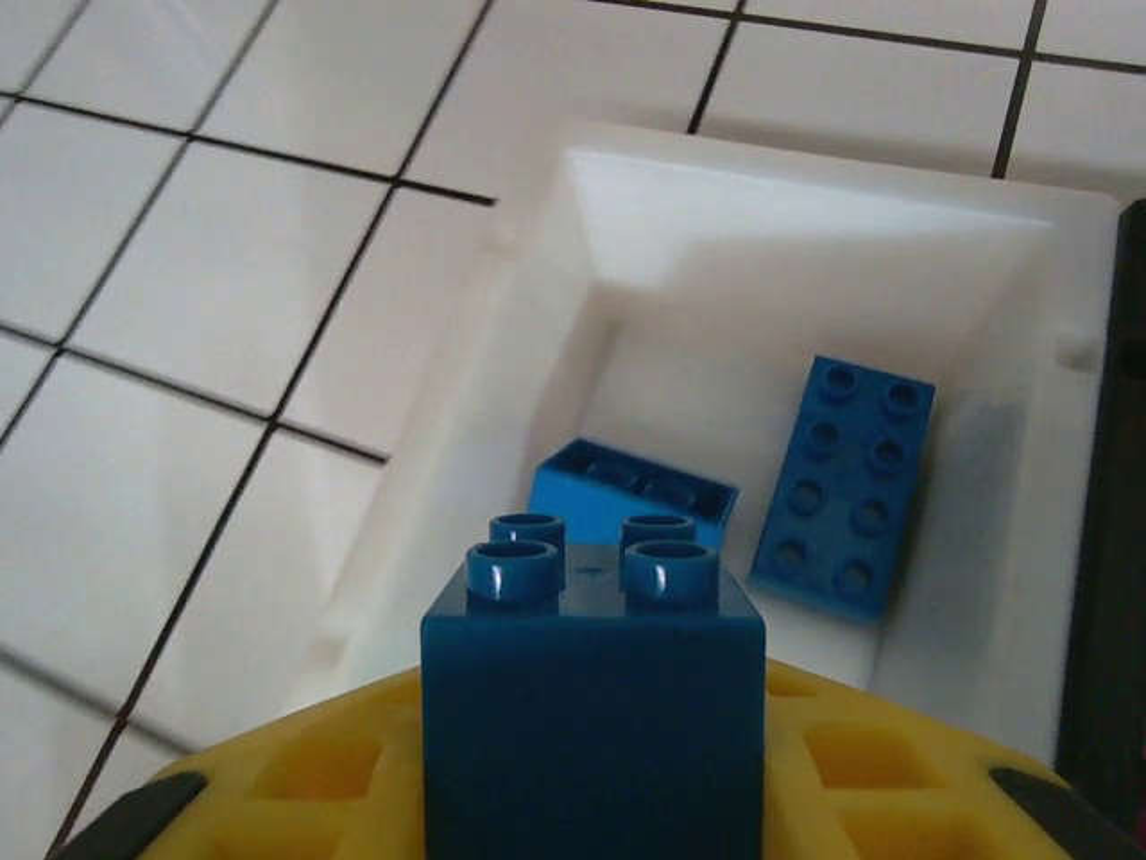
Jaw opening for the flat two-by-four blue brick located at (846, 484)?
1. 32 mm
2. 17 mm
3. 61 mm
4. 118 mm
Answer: 1
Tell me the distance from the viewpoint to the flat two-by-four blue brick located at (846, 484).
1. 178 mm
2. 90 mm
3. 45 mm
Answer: 1
